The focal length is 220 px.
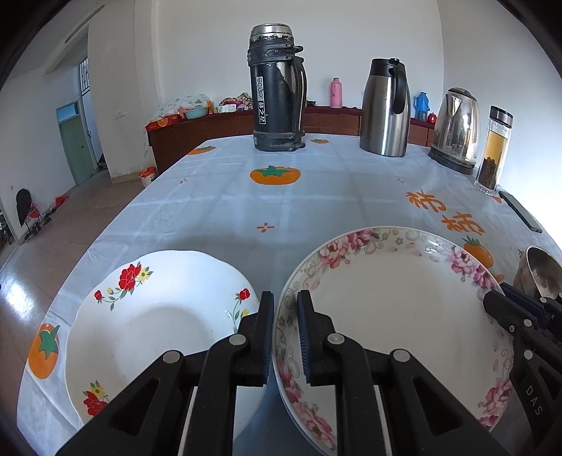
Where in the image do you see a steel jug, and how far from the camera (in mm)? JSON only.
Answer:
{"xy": [386, 109], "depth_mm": 394}

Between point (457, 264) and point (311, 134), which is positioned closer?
point (457, 264)

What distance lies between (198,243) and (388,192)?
0.286 meters

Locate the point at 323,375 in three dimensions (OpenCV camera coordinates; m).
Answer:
(0.013, 0.044, 0.061)

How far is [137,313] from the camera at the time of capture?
0.151 m

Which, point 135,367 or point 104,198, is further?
point 104,198

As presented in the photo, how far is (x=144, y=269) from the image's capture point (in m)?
0.167

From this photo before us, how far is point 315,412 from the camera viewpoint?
83mm

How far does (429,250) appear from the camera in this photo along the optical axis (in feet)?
0.490

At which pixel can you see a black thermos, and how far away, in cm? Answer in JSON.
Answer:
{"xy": [276, 91], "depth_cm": 39.6}

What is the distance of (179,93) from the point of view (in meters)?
2.048

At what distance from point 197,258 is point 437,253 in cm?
20.0

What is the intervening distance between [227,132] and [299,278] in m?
2.259

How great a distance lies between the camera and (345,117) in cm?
180.3

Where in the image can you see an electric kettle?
[457, 130]

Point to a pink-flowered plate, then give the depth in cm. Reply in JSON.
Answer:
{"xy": [397, 302], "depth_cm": 14.0}

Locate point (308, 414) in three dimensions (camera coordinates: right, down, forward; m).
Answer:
(0.011, 0.080, 0.076)

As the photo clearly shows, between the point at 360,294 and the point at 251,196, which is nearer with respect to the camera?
the point at 360,294

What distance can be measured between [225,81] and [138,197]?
2455mm

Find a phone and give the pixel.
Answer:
[520, 210]

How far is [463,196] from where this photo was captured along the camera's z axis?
1.013 ft

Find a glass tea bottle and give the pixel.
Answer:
[494,151]

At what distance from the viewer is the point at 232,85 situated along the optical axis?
6.552 ft
